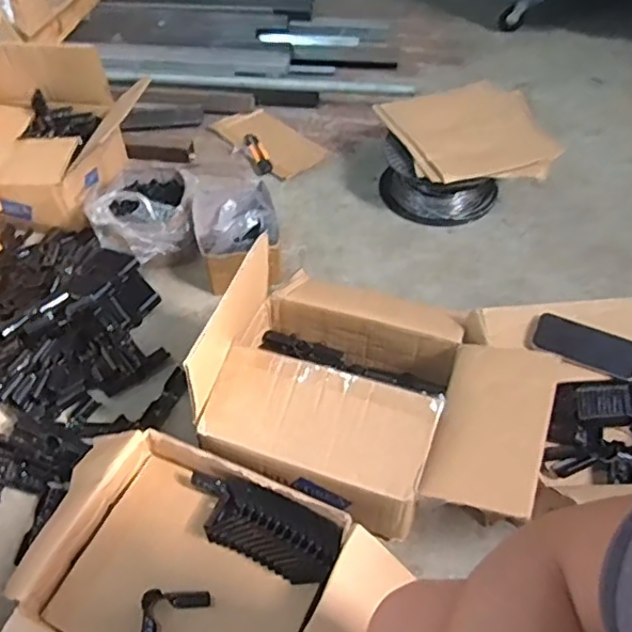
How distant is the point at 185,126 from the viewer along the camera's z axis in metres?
1.548

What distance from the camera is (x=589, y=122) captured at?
169.1 centimetres

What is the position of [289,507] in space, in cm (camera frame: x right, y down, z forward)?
(-3.5, 25.0, 80.5)

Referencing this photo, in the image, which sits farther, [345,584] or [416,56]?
[416,56]

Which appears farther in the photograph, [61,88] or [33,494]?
[61,88]

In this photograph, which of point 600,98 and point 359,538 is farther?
point 600,98

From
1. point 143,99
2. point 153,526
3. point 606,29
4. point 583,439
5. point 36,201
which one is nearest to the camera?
point 153,526

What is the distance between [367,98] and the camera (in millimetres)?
1622

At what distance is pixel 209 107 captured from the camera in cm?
158.5

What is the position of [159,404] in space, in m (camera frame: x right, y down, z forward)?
(-0.263, 0.148, 1.034)

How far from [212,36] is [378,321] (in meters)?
1.109

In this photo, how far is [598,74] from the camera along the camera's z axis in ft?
5.473

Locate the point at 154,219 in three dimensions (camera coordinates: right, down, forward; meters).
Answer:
(-0.304, -0.177, 1.188)

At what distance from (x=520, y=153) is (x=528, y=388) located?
663 millimetres

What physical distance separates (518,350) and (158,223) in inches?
26.46

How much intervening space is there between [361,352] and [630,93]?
1.067 metres

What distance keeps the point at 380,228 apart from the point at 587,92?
28.41 inches

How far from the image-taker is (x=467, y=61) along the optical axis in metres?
1.704

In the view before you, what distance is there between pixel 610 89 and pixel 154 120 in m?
1.091

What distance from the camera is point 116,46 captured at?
5.355ft

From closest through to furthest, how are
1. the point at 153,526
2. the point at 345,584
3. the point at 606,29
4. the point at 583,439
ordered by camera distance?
the point at 345,584 < the point at 153,526 < the point at 583,439 < the point at 606,29

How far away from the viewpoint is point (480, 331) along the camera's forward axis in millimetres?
981

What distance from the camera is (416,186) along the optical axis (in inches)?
52.64
